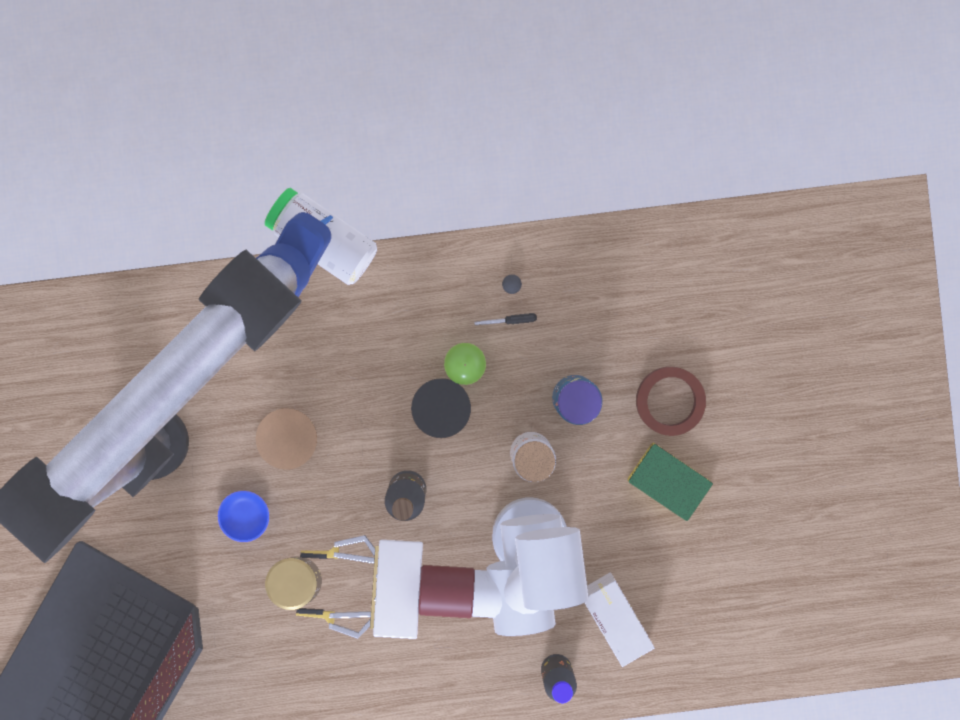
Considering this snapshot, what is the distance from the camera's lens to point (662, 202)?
3448 millimetres

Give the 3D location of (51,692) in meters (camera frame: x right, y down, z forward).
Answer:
(-0.673, 0.522, 2.532)

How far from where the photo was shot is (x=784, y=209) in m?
2.524

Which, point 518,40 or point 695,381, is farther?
point 518,40

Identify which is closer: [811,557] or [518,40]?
[811,557]

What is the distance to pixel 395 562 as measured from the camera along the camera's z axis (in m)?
2.370

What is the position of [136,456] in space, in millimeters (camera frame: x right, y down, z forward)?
(-482, 135, 2261)

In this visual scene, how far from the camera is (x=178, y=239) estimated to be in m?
3.437

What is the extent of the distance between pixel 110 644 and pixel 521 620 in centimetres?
67.0

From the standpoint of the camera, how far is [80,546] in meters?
2.522

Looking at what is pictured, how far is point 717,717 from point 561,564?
146.6cm

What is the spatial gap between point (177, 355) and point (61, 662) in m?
0.802

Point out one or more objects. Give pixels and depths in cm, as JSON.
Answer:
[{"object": "jar", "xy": [532, 457], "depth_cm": 239.6}, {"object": "coaster", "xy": [441, 408], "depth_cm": 252.7}]

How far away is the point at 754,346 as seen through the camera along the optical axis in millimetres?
2534

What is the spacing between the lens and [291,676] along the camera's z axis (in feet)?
8.362

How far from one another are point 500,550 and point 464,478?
12.7 centimetres

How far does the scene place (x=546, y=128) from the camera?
11.276 feet
